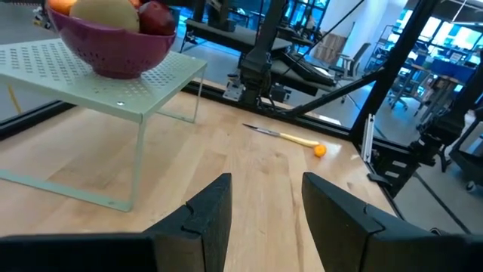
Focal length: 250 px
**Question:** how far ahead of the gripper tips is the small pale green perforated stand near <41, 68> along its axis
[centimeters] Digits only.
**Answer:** 21.3

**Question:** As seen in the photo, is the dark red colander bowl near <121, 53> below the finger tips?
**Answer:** no

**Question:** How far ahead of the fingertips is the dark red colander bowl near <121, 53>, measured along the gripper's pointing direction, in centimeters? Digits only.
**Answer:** 20.8

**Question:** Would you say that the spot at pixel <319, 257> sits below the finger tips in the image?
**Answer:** yes

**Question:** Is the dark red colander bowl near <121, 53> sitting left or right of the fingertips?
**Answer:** left

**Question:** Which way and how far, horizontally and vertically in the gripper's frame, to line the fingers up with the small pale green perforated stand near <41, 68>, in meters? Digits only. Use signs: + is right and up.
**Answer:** -0.262, 0.035

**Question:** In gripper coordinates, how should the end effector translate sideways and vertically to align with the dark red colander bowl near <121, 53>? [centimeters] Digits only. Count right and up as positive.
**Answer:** -15.5, 5.2

